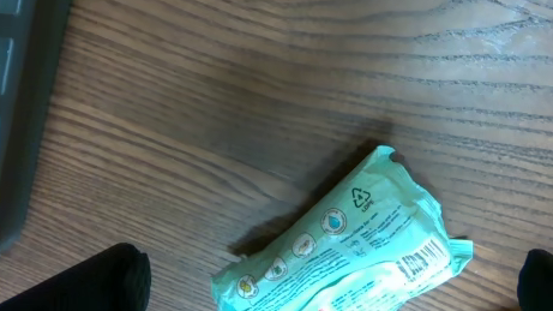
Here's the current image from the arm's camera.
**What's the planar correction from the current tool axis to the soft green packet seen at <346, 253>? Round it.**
Right 0.01 metres, down 0.07 metres

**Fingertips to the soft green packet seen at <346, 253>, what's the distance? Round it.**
Around 0.10 metres

